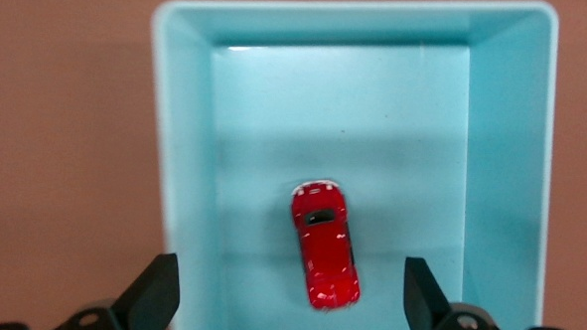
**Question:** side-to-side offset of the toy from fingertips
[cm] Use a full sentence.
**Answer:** Centering the tool tip on the toy calls for a sideways translation of 1.5 centimetres to the right.

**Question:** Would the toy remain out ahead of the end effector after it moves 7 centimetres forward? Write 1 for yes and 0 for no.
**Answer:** 1

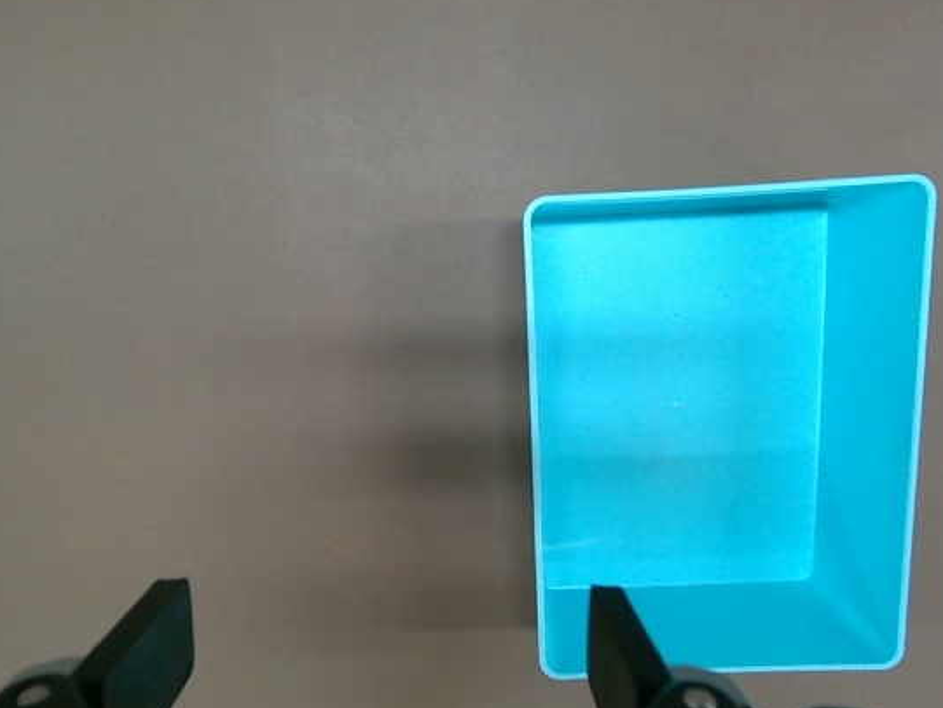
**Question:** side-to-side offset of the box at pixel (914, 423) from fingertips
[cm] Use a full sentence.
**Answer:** Centering the tool tip on the box calls for a sideways translation of 31.0 centimetres to the right.

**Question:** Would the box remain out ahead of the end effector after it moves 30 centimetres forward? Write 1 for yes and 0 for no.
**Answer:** 0

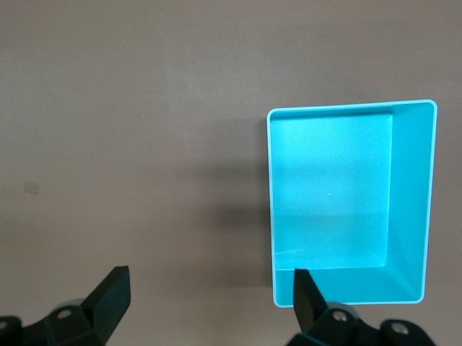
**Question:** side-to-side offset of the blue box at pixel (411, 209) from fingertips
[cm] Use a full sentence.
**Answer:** Centering the tool tip on the blue box calls for a sideways translation of 31.0 centimetres to the right.

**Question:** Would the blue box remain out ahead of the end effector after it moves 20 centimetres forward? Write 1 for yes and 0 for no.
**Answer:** 1

